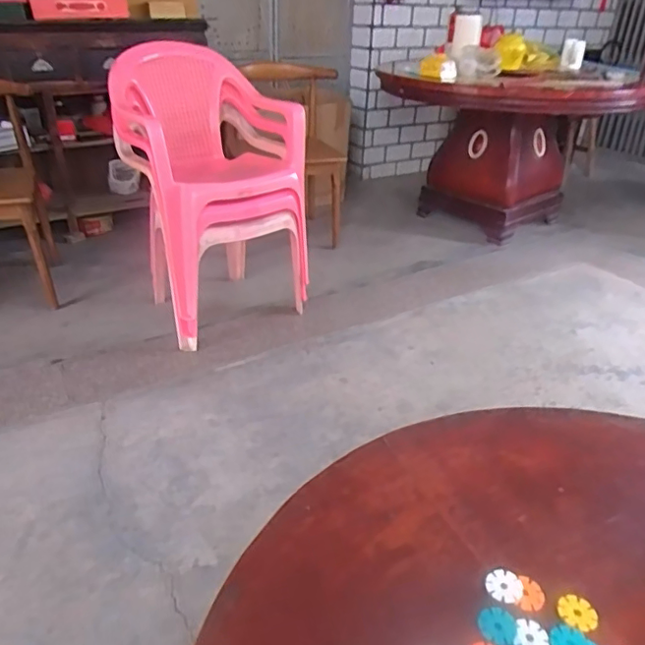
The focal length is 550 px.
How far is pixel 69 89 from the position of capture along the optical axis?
6.497ft

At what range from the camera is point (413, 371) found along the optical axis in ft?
5.29

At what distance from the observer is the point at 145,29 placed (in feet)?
6.59

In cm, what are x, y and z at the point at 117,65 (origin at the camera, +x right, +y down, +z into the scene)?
(-63.3, -79.4, 166.6)

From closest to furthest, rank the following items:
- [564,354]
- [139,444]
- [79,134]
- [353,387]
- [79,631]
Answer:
[79,631]
[139,444]
[353,387]
[564,354]
[79,134]

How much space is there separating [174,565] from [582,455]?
795mm

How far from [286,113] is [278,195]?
26.1 centimetres

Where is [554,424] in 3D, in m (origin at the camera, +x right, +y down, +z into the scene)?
(0.287, 0.126, 0.690)

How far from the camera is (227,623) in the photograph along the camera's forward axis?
46.2cm

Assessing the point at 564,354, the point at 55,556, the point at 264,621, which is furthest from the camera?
the point at 564,354

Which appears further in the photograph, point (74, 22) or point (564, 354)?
point (74, 22)

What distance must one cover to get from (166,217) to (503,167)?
4.523 feet

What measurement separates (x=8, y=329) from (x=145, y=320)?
16.73 inches

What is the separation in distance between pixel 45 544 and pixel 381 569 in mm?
872

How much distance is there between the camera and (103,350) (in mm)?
1648

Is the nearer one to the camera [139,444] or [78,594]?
[78,594]

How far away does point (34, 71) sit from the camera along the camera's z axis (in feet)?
6.26

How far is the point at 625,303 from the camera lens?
6.471ft

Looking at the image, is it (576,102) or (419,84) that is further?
(419,84)

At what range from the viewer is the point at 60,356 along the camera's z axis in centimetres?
160.0

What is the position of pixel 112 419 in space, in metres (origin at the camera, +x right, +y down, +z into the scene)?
(-0.542, 0.250, 1.392)

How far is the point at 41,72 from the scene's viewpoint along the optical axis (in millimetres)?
1916

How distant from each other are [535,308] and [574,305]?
13.6 centimetres
